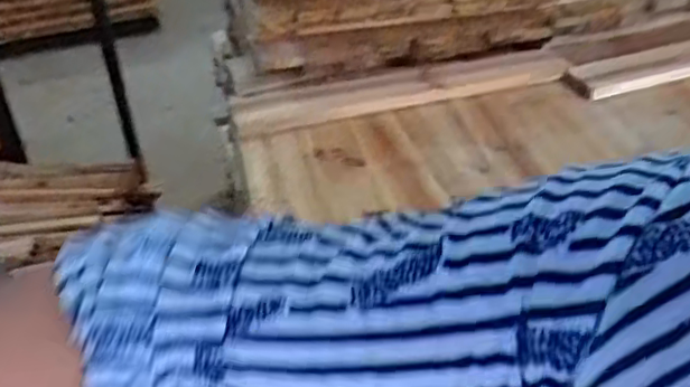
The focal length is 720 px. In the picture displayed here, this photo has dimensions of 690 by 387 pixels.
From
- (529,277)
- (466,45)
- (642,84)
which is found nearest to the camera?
(529,277)

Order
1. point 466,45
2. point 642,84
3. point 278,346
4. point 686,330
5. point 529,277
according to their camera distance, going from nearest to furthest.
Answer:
point 686,330 → point 529,277 → point 278,346 → point 642,84 → point 466,45

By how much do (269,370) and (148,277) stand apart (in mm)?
56

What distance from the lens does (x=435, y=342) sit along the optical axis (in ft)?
0.730

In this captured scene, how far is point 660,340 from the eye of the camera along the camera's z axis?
188 mm

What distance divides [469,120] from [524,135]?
7.5 centimetres

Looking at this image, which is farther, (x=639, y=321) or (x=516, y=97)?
(x=516, y=97)

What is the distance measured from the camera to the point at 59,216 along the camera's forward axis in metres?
2.162

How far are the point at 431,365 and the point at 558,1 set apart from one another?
92.7cm

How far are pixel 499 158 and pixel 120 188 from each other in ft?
5.773

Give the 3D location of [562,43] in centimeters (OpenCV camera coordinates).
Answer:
(32.0, -22.1, 106.3)

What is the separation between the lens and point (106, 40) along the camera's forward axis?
2.553 meters

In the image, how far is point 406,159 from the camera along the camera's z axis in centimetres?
86.2

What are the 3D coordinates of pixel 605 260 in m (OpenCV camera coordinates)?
(0.072, 0.018, 0.200)

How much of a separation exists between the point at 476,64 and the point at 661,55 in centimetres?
23.1

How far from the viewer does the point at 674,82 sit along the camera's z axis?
92.4 centimetres

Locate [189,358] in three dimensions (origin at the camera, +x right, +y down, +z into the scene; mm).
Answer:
(-54, 58, 253)

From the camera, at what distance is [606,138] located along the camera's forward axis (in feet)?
3.103

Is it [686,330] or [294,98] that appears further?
[294,98]

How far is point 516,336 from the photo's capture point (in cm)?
21.0

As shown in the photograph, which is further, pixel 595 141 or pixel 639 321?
pixel 595 141

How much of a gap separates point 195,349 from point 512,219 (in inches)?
4.61

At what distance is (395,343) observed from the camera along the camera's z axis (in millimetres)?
228
